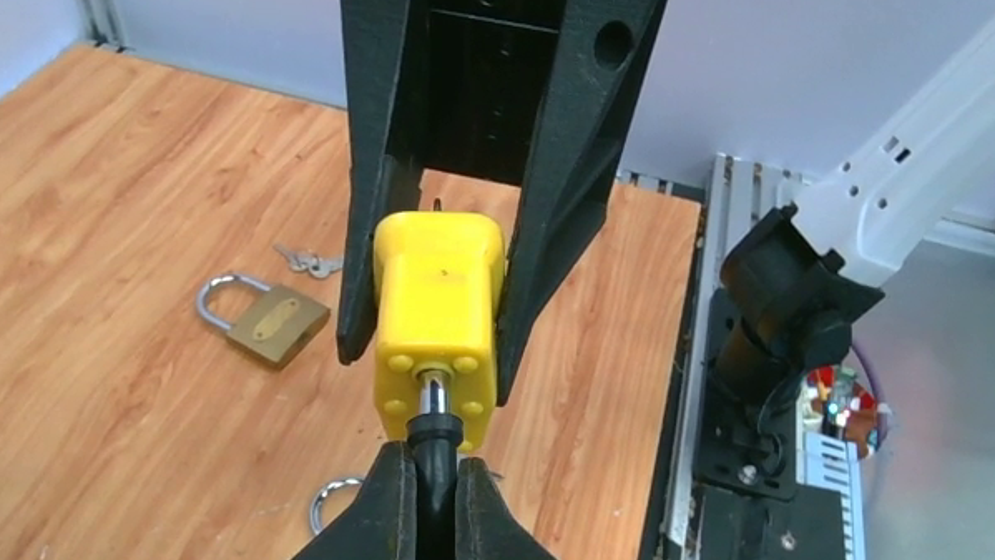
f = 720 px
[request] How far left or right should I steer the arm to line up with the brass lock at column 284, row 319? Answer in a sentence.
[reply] The TCP must translate sideways to align with the brass lock at column 284, row 319, by 4.9 inches to the left.
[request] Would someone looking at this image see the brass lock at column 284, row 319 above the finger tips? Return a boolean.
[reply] True.
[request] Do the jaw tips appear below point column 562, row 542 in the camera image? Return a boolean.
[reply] False.
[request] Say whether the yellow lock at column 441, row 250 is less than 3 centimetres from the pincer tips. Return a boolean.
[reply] False
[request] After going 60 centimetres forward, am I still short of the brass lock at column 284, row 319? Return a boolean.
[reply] False
